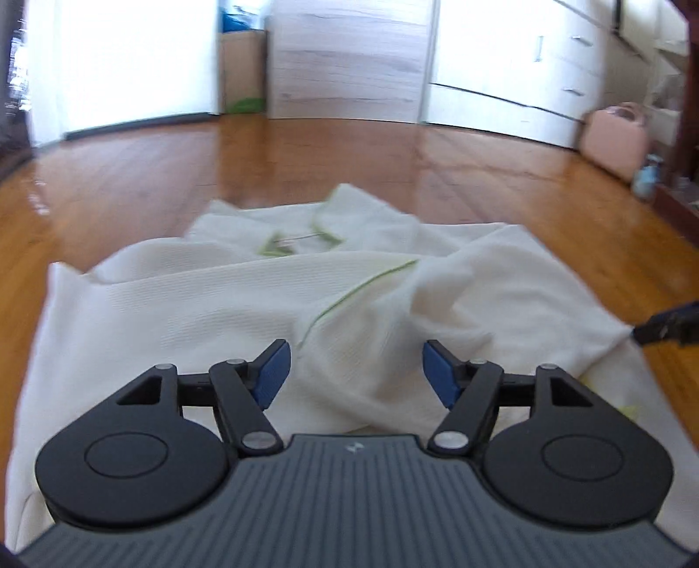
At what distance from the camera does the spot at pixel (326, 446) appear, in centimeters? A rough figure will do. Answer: Estimated at 6 centimeters.
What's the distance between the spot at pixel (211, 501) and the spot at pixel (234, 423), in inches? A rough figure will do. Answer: That's roughly 1 inch.
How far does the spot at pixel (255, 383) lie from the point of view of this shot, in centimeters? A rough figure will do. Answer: That's 10 centimeters.
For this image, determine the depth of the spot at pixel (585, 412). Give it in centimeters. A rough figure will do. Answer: The depth is 6 centimeters.
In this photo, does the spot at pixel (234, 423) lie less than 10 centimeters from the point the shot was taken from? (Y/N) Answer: Y
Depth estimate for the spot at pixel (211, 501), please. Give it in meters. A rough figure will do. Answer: It's roughly 0.04 meters from the lens.
